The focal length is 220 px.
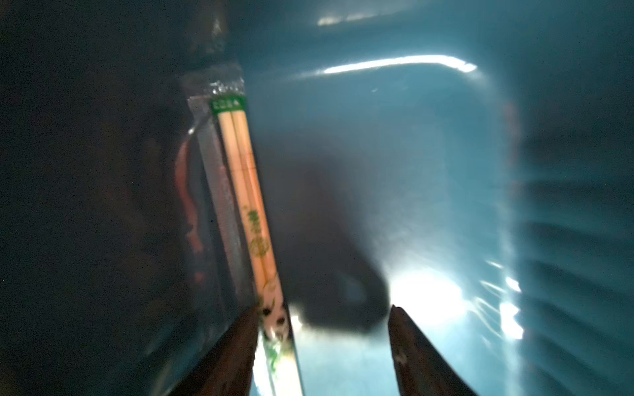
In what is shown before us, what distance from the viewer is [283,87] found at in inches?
3.38

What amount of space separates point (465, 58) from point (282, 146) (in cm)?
7.4

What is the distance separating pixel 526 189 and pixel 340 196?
7.3cm

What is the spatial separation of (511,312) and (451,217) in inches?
2.00

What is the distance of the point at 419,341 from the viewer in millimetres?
71

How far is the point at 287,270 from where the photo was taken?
96 mm

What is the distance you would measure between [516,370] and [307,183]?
0.411 ft

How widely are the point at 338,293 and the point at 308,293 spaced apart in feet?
0.04

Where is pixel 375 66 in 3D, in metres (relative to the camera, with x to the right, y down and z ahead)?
(0.021, -0.044, 0.083)

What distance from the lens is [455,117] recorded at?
85mm

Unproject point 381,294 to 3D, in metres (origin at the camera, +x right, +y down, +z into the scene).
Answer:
(0.027, 0.041, 0.096)

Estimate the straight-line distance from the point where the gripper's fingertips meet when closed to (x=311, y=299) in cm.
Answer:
0.8

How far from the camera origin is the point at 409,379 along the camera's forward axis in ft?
0.21

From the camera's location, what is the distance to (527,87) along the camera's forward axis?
0.262 feet

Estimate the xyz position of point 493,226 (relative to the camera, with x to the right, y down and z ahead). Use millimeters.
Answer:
(72, 13, 92)

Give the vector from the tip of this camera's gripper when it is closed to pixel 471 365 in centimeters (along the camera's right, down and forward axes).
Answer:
(6.9, 2.4, 0.6)

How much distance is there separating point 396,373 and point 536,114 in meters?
0.10

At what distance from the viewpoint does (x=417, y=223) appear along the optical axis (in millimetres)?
91

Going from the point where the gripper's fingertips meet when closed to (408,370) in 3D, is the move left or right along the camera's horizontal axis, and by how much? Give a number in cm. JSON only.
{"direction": "right", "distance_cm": 2.5}

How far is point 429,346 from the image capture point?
69 millimetres

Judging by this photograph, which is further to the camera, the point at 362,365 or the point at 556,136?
the point at 362,365

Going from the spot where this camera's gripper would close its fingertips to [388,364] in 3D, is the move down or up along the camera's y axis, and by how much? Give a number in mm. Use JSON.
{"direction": "down", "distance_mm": 23}

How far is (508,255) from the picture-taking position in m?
0.09
